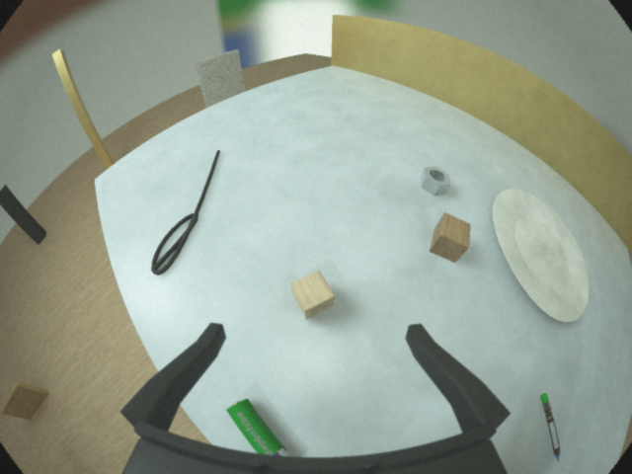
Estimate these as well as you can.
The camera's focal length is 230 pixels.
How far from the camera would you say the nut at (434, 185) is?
28.1 centimeters

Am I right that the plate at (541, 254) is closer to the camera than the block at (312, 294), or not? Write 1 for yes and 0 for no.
0

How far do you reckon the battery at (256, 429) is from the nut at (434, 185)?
32.9 centimeters

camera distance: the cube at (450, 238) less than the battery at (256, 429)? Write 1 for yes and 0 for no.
0

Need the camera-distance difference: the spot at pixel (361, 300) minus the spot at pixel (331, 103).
-25.1 centimeters

